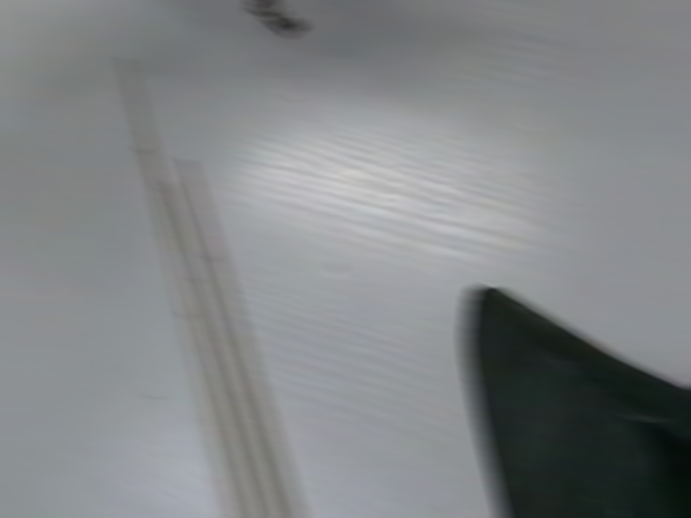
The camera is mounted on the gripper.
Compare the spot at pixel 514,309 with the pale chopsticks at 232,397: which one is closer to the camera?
The spot at pixel 514,309.

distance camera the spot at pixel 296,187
0.384 metres.

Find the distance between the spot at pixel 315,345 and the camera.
0.380 metres.

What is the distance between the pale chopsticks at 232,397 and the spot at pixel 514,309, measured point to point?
0.279 metres.

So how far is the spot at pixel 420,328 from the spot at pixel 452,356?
0.017 metres.

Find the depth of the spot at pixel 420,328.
0.364 metres.

